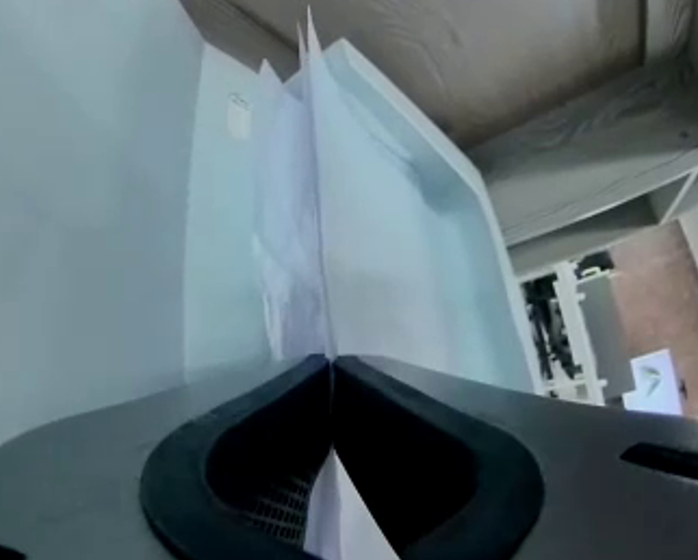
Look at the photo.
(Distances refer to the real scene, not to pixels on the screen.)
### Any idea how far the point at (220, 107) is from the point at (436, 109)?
0.240 m

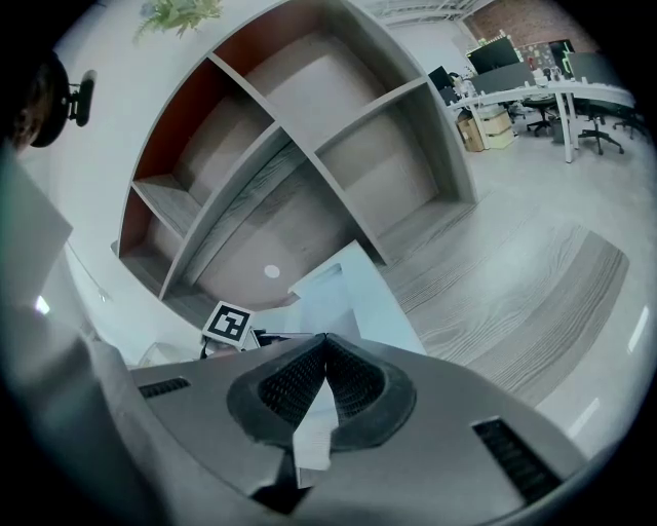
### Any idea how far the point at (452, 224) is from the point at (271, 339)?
0.416 m

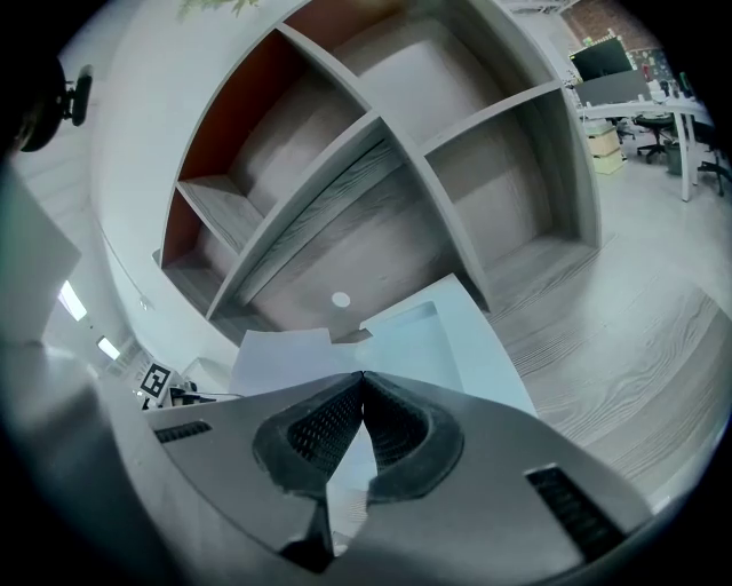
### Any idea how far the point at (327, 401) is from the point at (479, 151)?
0.407 m

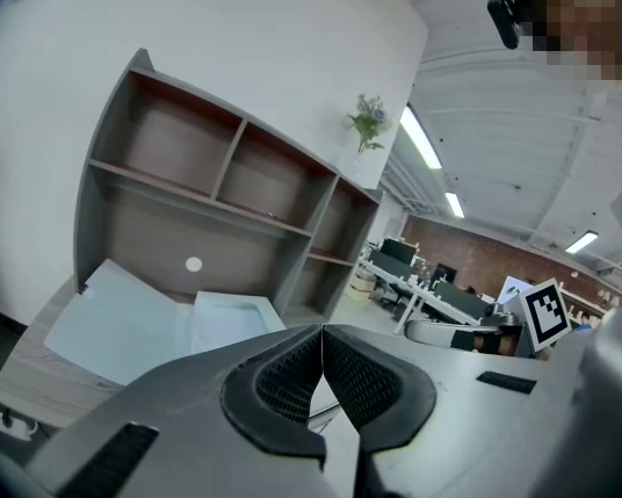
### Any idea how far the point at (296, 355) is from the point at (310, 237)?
0.479 m

